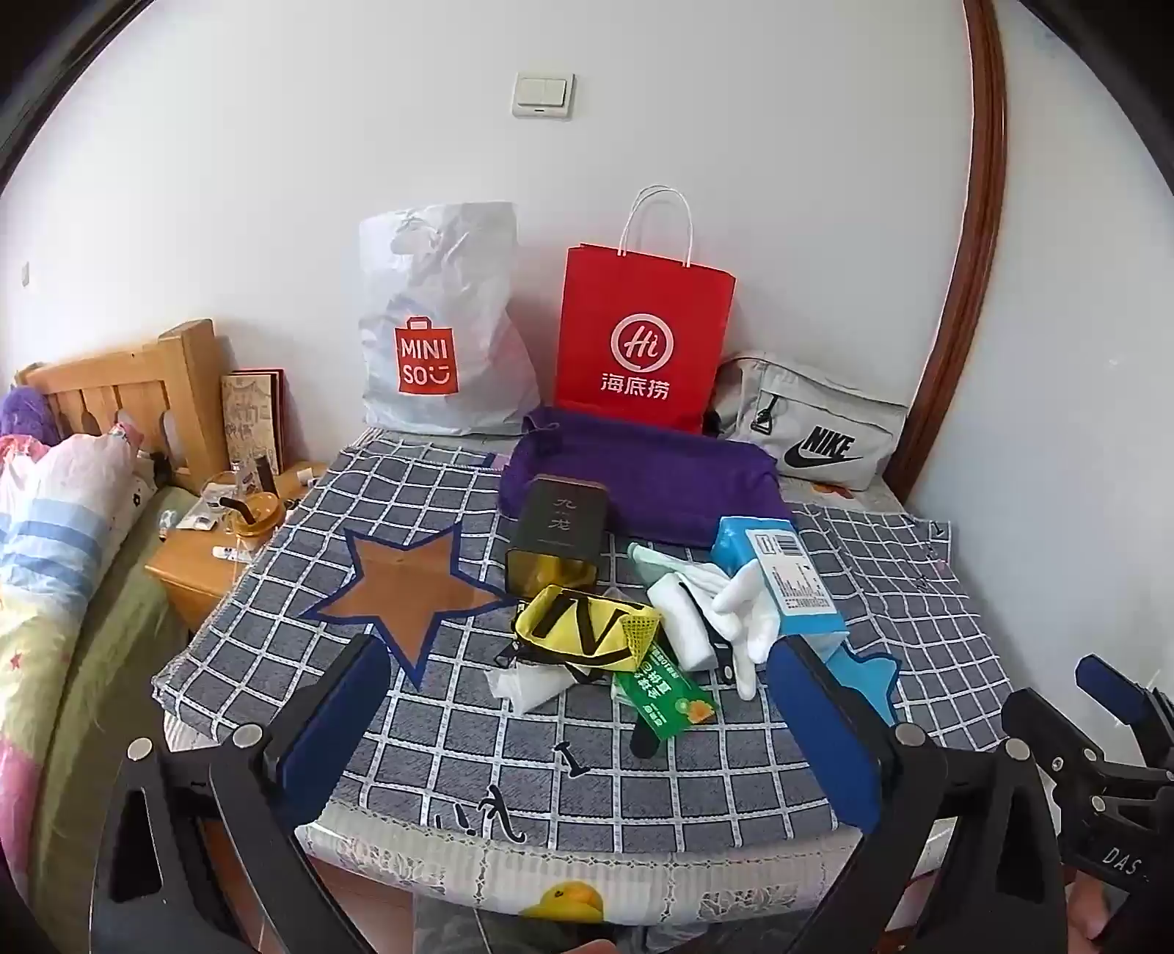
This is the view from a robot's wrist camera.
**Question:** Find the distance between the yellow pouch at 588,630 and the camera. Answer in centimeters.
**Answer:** It's 33.9 centimeters away.

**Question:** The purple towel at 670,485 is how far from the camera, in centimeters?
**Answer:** Estimated at 58.8 centimeters.

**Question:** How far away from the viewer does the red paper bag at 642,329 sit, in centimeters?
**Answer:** Close to 57.4 centimeters.

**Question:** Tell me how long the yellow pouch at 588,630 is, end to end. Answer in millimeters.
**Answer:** Somewhere around 105 millimeters.

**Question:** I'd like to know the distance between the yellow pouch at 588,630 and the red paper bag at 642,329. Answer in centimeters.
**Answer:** Looks like 41.8 centimeters.

